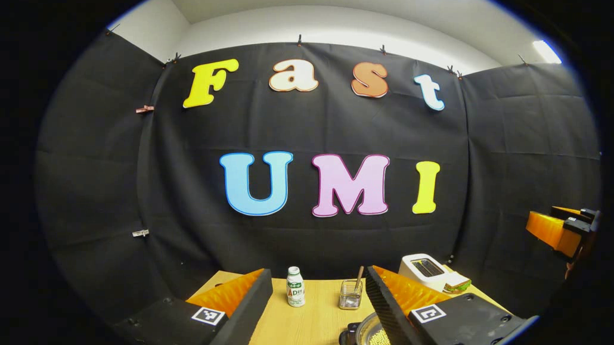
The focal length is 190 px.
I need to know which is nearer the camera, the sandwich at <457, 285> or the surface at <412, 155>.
sandwich at <457, 285>

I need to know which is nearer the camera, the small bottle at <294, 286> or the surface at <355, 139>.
small bottle at <294, 286>

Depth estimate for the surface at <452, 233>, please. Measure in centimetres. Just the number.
80.9

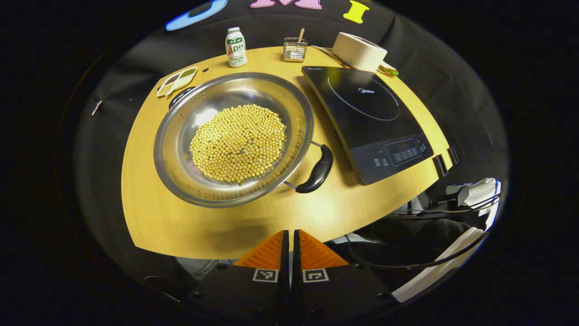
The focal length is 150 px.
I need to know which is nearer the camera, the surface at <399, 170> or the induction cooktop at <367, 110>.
surface at <399, 170>

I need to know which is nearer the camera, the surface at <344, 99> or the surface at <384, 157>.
surface at <384, 157>

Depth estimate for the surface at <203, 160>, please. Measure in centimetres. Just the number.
24.5

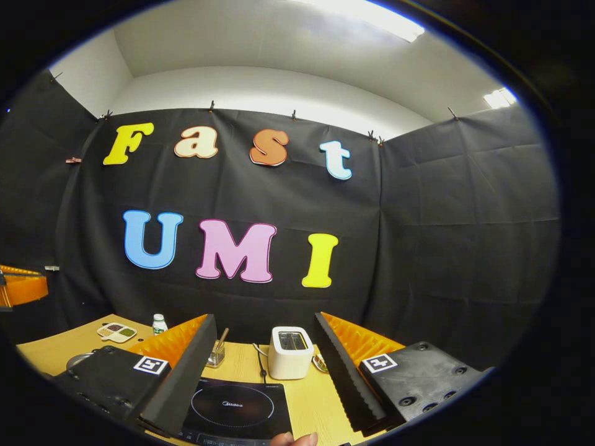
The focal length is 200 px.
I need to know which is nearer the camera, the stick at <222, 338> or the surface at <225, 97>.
stick at <222, 338>

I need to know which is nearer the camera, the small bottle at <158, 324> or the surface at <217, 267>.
small bottle at <158, 324>

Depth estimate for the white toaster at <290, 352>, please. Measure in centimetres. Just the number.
47.9

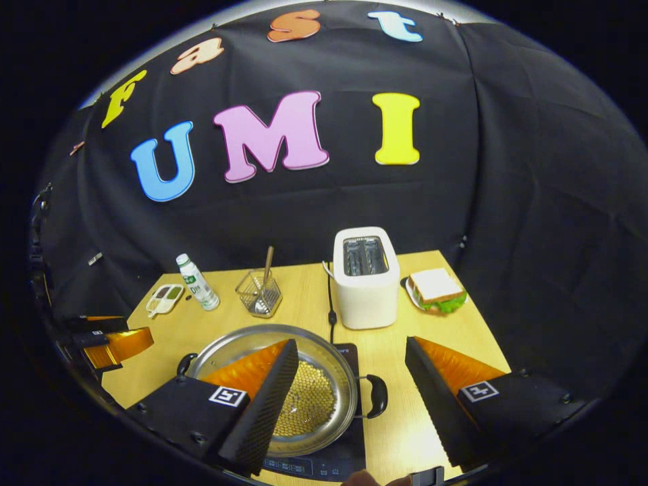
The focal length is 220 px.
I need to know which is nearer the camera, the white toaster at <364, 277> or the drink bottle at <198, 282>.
white toaster

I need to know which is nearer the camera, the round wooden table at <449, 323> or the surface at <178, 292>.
round wooden table at <449, 323>

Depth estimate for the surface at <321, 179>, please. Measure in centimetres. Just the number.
72.1

